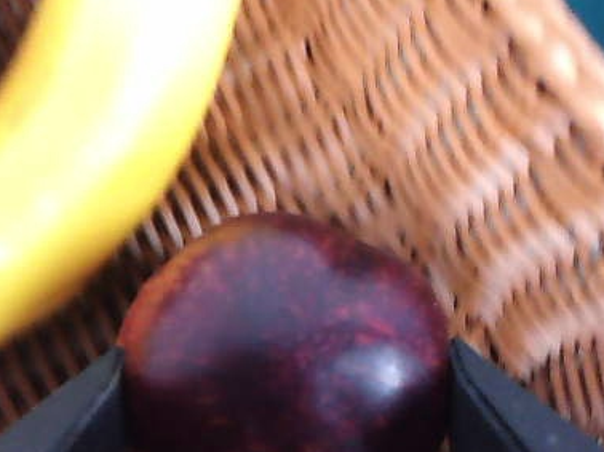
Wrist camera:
Question: I want to know how far the plum at 286,384 is from the camera.
Answer: 10.2 centimeters

Question: In terms of distance to the camera, which is greater: point 210,144 or the wicker basket at 534,208?
Answer: point 210,144

Question: how far between the plum at 286,384 and the wicker basket at 534,208
Answer: 7.5 centimeters

Question: For point 577,440 and the yellow banana at 88,126, which is farther from the camera?
Answer: the yellow banana at 88,126

Question: What's the distance from my viewpoint to point 246,51?
Answer: 19.4 centimeters

